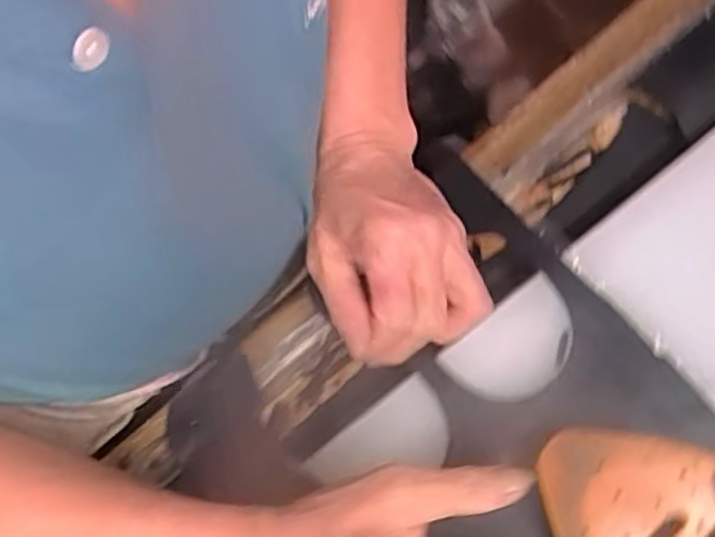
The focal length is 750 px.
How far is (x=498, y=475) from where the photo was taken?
0.338m

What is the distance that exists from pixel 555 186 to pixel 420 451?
197 millimetres

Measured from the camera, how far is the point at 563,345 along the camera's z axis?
403mm

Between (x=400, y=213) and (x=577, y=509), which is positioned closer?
(x=577, y=509)

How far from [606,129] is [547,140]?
0.051 meters

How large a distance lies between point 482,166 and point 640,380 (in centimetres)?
16.2

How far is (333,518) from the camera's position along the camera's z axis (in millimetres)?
332

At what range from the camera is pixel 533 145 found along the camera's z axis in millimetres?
460

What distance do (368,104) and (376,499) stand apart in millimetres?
227

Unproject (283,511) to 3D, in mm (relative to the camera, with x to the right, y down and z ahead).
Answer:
(-34, 112, 338)

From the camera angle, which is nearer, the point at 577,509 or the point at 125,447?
the point at 577,509

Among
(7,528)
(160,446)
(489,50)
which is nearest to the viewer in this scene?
(7,528)

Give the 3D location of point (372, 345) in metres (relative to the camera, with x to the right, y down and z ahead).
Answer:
(0.009, 0.041, 0.398)

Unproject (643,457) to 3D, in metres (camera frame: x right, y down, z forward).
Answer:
(0.142, 0.093, 0.356)

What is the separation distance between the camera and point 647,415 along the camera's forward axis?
37.8 cm

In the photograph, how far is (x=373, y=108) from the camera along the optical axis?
44.4 centimetres

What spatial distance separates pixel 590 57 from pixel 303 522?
0.339 meters

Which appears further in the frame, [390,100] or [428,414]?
[390,100]

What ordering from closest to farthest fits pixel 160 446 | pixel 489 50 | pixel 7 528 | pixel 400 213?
pixel 7 528
pixel 400 213
pixel 160 446
pixel 489 50

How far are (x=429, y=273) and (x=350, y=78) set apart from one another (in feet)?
0.409

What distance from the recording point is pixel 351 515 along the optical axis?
1.088 ft

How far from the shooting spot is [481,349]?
0.408 meters

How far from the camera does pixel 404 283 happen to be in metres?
0.389
